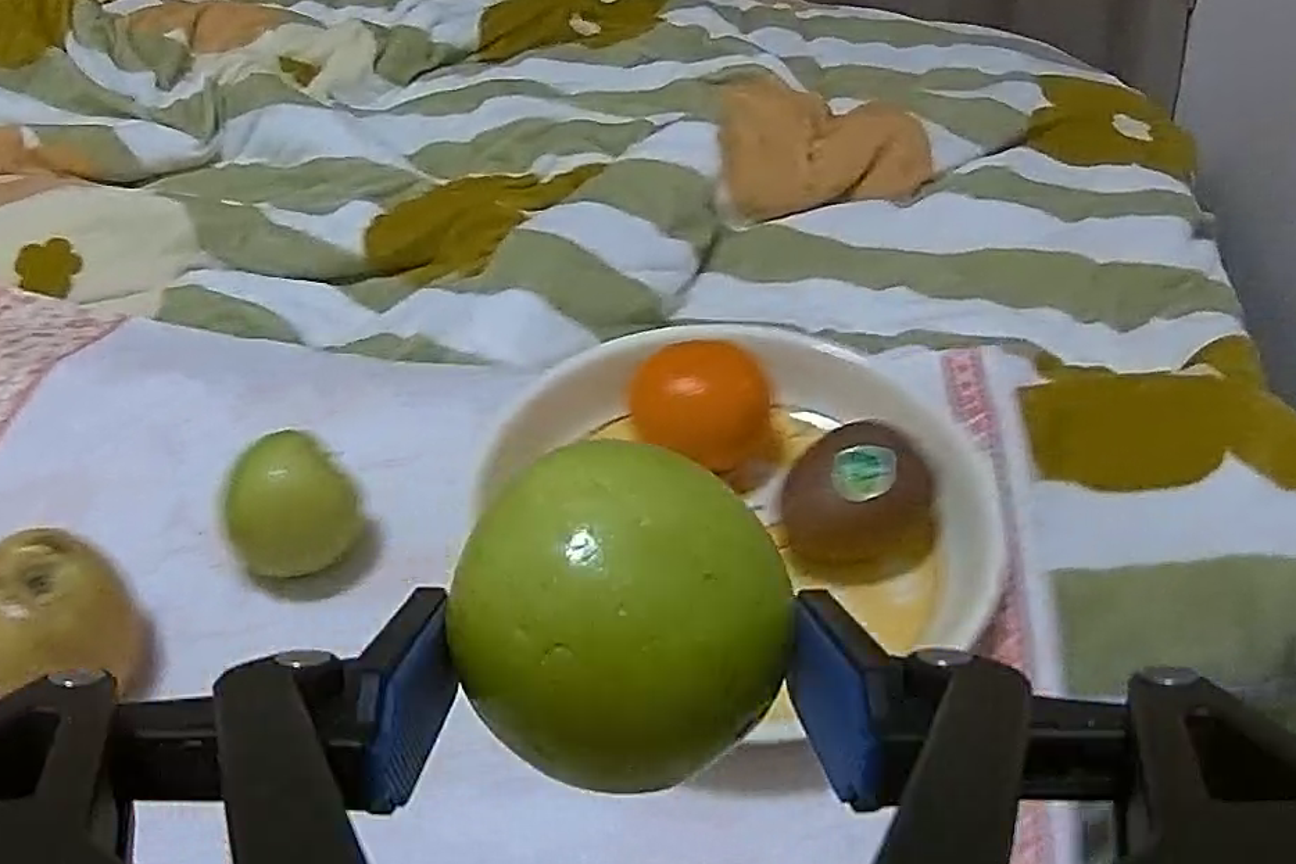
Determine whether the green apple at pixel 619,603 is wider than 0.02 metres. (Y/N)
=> Y.
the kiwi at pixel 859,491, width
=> 0.058 metres.
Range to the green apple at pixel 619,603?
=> 0.119 metres.
